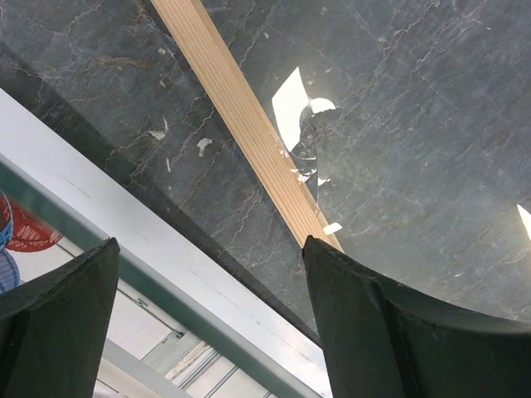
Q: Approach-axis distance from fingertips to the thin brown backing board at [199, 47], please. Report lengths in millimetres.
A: 93 millimetres.
